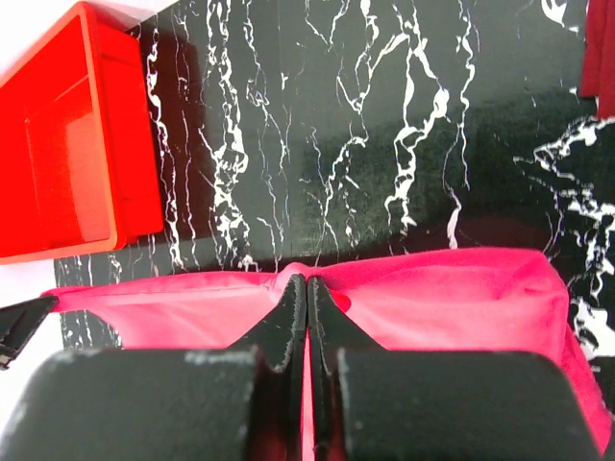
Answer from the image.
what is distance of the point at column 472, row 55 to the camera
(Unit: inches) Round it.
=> 11 inches
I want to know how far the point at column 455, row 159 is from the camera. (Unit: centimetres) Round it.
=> 29 centimetres
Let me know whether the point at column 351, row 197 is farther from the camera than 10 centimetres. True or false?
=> true
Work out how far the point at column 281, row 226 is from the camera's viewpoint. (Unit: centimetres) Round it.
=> 39 centimetres
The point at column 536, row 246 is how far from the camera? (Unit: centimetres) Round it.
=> 26 centimetres
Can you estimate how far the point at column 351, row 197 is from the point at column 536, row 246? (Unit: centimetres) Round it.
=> 15 centimetres
